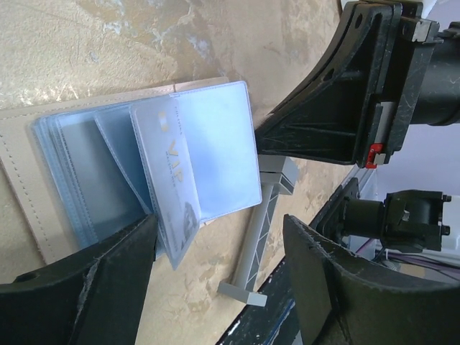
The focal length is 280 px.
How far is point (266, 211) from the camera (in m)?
0.258
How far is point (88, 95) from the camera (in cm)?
14.6
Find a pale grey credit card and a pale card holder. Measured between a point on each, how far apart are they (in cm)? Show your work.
Pale grey credit card: pixel (157, 125), depth ≈ 15.0 cm
Pale card holder: pixel (24, 163), depth ≈ 12.5 cm
Offset across the image ≈ 5.7 cm
Depth offset = 15.0 - 12.5 = 2.5 cm
Total distance = √(offset across the image² + depth offset²) = √(5.7² + 2.5²) = 6.2 cm
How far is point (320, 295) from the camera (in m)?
0.087
